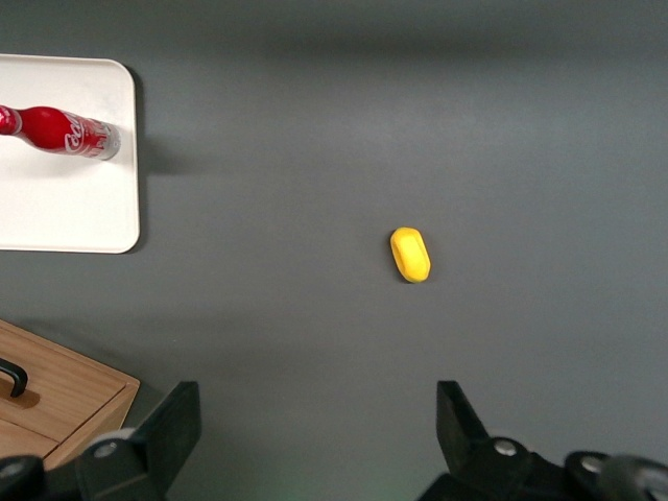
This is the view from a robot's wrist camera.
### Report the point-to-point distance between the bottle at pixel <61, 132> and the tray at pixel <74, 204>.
15.9 cm

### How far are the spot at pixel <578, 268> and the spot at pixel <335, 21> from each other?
51.4 cm

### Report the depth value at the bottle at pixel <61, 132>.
44.8 cm

